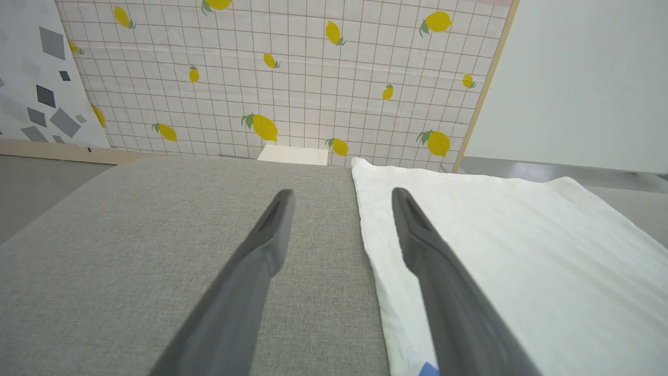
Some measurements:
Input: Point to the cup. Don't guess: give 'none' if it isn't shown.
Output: none
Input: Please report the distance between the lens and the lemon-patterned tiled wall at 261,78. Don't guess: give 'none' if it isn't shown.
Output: around 30.9 inches
